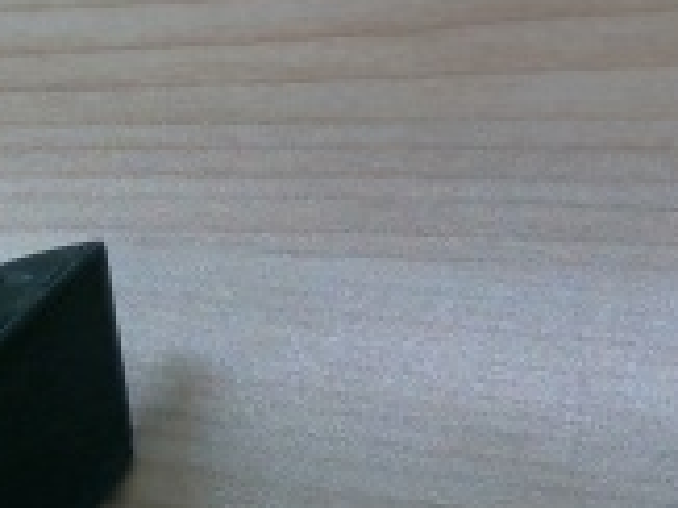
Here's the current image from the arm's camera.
Of point 56,293 and point 372,322, the shallower in depth is point 56,293.
Looking at point 176,85 and point 85,335, the one further back is point 176,85.
A string stretched from point 372,322 to point 255,156 would measure 27 mm.
